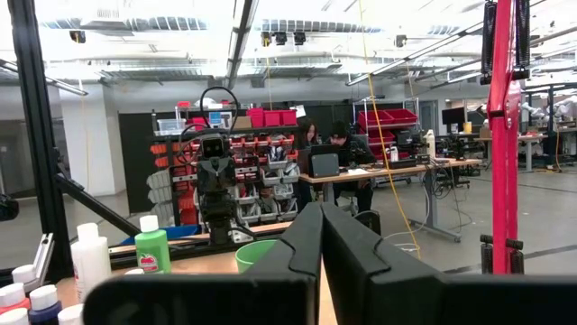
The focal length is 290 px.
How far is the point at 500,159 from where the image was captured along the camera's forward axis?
0.26m

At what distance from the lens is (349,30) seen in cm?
426.5

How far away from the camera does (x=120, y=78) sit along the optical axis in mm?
4626

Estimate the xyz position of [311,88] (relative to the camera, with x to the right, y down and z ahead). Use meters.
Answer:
(0.373, -1.328, 5.097)

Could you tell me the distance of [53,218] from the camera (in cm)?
63.9

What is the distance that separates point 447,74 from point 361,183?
11.617 feet

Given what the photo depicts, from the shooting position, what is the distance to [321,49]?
15.406ft

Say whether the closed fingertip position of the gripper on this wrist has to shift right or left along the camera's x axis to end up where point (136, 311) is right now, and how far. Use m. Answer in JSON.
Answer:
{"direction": "left", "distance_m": 0.030}

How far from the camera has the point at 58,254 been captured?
64.3 cm

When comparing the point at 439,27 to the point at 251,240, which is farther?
the point at 439,27

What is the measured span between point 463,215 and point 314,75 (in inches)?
122.03

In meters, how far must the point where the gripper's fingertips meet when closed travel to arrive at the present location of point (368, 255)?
0.04

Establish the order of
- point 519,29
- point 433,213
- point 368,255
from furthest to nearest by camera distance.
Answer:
point 433,213 → point 519,29 → point 368,255

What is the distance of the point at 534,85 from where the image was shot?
4.76 m

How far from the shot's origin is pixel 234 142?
89.32 inches

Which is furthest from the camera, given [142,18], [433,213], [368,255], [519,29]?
[142,18]

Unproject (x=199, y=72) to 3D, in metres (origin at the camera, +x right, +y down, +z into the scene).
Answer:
(-1.448, -1.478, 4.714)

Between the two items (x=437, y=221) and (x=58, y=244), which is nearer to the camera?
(x=58, y=244)

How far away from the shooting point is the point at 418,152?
3.09m

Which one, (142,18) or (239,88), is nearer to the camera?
(142,18)

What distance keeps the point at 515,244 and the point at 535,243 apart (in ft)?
10.08

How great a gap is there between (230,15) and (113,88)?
2383 millimetres

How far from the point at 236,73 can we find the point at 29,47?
4329 millimetres

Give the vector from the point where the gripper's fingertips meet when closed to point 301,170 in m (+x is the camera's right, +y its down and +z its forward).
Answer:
(0.086, 0.025, 2.351)

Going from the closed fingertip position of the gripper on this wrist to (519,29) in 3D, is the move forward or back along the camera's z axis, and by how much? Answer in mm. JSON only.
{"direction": "forward", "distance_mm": 146}

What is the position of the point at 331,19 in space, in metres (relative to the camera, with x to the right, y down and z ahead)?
(0.576, -2.022, 4.080)

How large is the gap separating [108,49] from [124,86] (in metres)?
0.70
